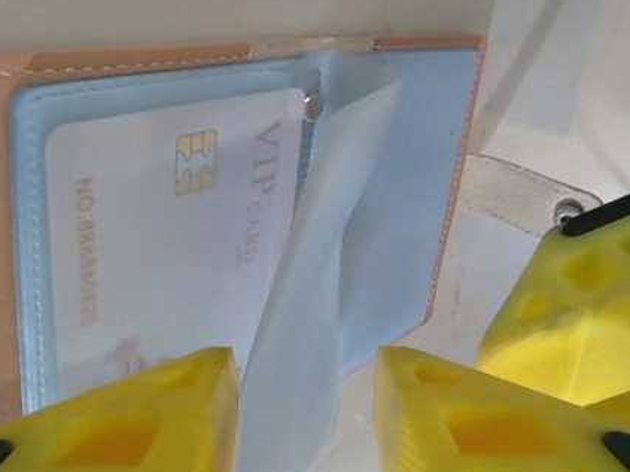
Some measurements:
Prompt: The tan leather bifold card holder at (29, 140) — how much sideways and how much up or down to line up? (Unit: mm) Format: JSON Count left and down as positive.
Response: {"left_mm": 41, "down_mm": -37}

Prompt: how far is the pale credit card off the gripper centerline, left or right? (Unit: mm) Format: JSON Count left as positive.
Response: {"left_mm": 25}

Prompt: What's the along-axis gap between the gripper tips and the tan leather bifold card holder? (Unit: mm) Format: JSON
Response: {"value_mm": 8}

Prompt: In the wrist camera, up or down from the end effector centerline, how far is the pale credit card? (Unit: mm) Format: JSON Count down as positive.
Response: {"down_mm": -18}

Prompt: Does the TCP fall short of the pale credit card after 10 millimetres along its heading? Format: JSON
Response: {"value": true}

